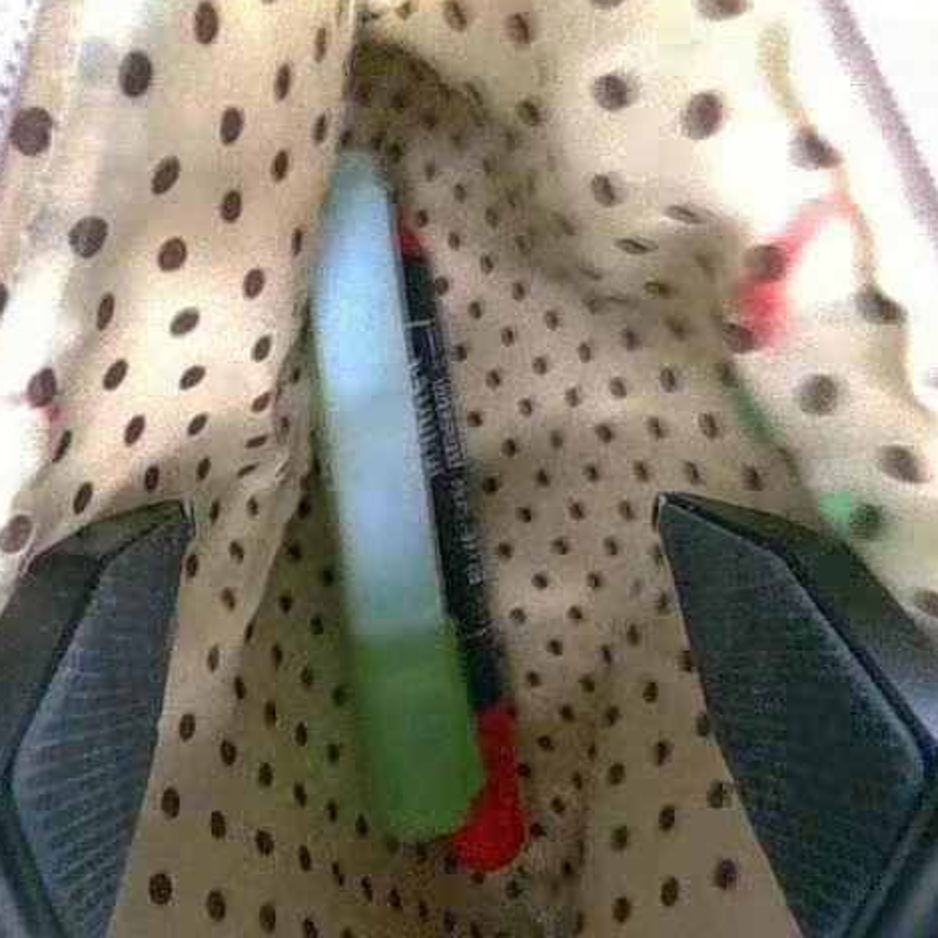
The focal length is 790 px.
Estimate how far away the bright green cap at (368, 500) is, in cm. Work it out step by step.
Actual span ≈ 1.7 cm
Edge pixels: (334, 506), (429, 491)
Span in pixels = sqrt((429 - 334)^2 + (506 - 491)^2) = 96 px
Depth = focal length * actual span / span in pixels = 790 * 1.7 / 96 = 14.0 cm
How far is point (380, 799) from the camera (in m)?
0.142
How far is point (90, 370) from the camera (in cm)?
8.3
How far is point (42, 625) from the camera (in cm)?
7.1
